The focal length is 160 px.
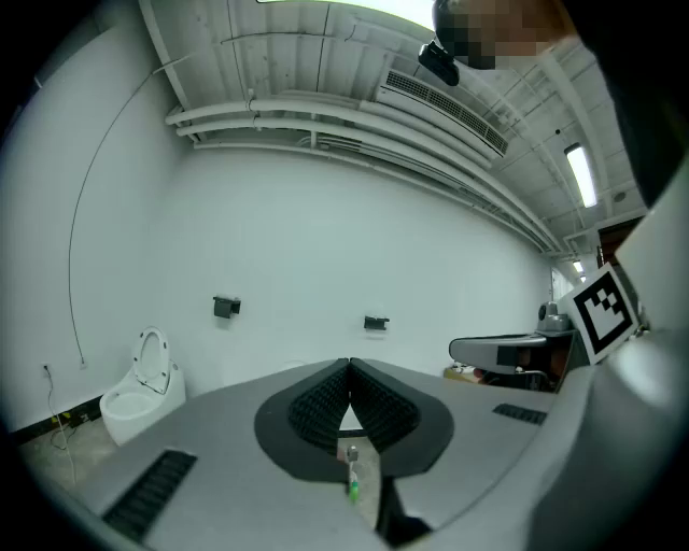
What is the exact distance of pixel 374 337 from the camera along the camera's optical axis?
1.246 m

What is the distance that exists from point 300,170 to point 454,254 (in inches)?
67.67

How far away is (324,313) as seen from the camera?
3.924 feet

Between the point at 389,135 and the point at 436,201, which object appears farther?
the point at 436,201

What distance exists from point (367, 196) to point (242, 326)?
1.502 meters

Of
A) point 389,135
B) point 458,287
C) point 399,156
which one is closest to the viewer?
point 389,135

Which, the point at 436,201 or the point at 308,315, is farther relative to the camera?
the point at 436,201

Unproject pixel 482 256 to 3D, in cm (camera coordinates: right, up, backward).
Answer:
(161.0, 24.4, -160.6)

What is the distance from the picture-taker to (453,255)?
150.4 centimetres

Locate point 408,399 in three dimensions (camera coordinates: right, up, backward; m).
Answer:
(0.028, -0.055, -0.061)

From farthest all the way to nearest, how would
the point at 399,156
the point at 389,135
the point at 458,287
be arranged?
the point at 458,287 > the point at 399,156 > the point at 389,135

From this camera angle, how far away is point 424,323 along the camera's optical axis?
134.5 cm

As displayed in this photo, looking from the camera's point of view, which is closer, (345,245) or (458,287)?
(345,245)

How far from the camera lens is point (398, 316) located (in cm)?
130.6

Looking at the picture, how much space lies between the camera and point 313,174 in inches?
52.15

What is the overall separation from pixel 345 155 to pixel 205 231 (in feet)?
4.668

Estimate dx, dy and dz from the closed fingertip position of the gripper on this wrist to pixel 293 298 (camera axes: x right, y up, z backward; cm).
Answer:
(-40.4, -10.6, -105.6)

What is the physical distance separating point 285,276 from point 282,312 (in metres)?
0.272

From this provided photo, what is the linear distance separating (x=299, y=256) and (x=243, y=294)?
20.14 inches

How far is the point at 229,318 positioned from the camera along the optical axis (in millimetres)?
981

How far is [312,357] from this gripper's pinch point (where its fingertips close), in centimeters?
119.5

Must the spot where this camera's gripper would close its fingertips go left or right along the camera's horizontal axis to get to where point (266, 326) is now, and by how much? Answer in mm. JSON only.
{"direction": "left", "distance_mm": 600}

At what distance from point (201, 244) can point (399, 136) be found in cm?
183.1

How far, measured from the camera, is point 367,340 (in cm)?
123.3

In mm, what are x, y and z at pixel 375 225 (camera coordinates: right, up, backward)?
(243, 449, -1368)

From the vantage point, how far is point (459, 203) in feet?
5.371

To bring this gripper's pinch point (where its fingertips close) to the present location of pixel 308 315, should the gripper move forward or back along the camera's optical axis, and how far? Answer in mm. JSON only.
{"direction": "forward", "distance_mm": 1061}
